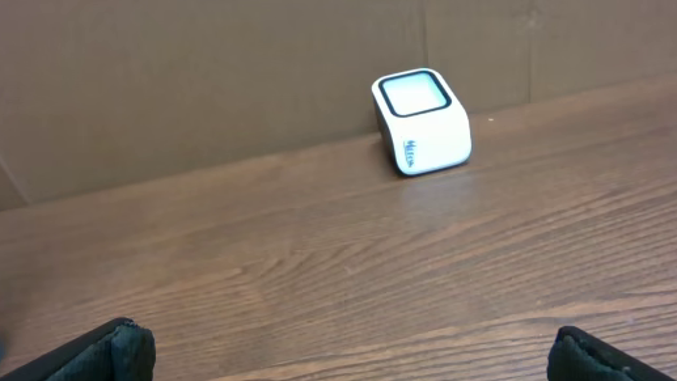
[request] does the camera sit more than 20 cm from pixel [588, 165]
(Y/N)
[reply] Y
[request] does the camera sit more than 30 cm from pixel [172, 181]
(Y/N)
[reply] Y
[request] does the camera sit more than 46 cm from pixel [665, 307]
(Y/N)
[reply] N
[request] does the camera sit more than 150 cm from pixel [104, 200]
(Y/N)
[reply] N
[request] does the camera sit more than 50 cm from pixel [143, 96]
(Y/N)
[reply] Y
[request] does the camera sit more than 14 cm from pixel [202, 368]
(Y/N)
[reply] Y
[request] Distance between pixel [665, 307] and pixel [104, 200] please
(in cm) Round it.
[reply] 64 cm
